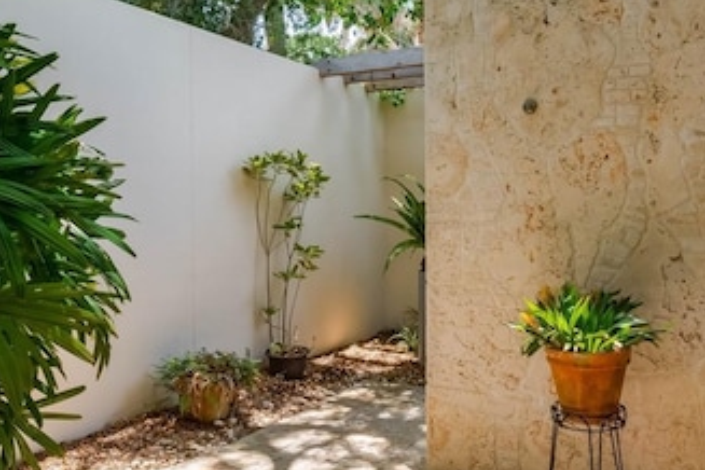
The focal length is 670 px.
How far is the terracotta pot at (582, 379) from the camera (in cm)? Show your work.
Edge pixels: (544, 354), (632, 354)
True size ≈ 33.1 cm
Size in pixels = 632 - 544 = 88 px
Distance = focal length · true size / size in pixels = 670 · 33.1 / 88 = 252.0 cm
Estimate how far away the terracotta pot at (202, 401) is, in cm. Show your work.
Edge pixels: (177, 401), (234, 401)
True size ≈ 33.7 cm
Size in pixels = 234 - 177 = 57 px
Distance = focal length · true size / size in pixels = 670 · 33.7 / 57 = 396.1 cm
